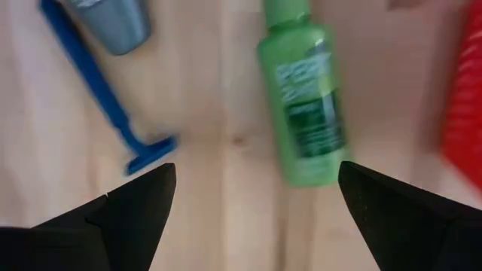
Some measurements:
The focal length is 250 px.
**Tell me: left or right, which way does the red basket at 463,113 have to move in this photo to be in line with the gripper?**
left

**If the robot picked up the bright green mini bottle, which horizontal direction would it need to carry it to reach the red basket at 463,113?**
right

